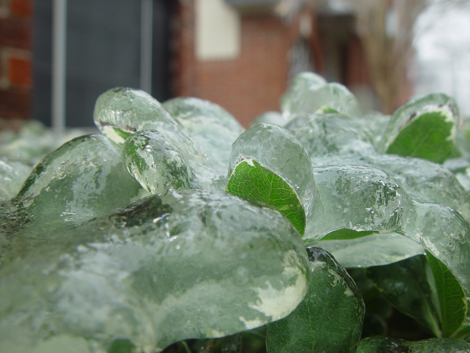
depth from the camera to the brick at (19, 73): 1.015 m.
